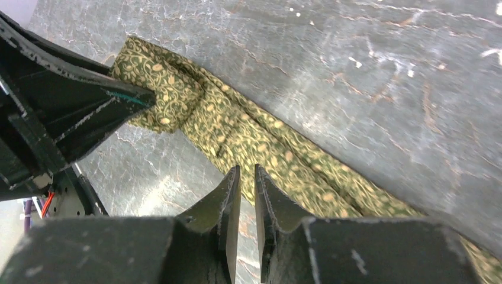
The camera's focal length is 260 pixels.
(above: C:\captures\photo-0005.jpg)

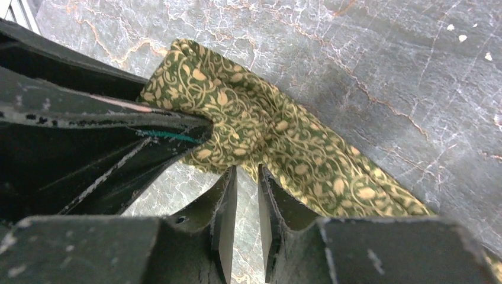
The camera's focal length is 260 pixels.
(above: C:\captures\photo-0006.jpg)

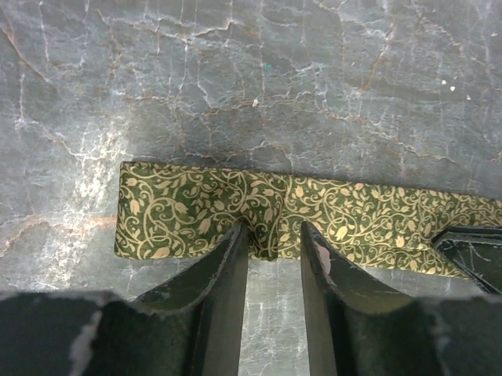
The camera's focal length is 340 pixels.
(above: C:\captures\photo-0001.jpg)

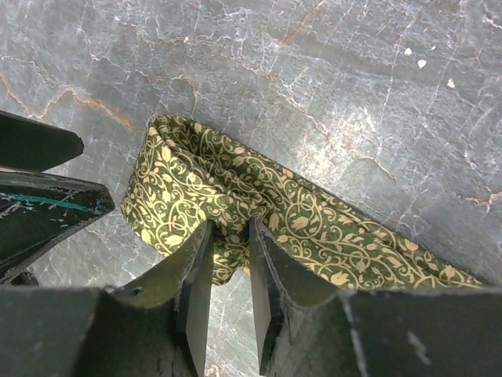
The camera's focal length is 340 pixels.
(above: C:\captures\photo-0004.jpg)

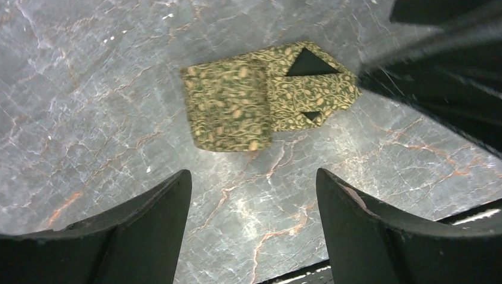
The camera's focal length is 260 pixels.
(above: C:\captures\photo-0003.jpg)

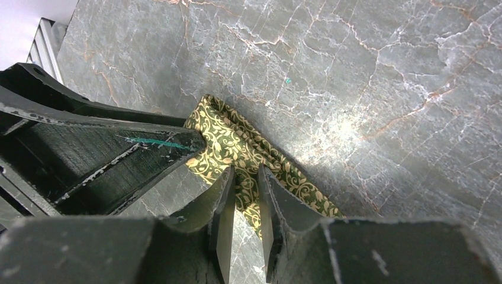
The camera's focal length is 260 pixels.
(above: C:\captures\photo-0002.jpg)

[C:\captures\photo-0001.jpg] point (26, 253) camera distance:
15.2 centimeters
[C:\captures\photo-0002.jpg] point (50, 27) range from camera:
39.8 centimeters
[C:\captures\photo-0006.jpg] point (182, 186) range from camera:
20.7 centimeters
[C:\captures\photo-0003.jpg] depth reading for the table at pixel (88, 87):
25.7 centimeters
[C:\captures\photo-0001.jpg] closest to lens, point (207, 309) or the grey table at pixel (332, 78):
point (207, 309)
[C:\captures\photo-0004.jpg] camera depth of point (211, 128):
18.4 centimeters
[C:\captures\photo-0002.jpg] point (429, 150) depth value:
11.2 centimeters
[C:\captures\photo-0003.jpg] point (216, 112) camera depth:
18.8 centimeters
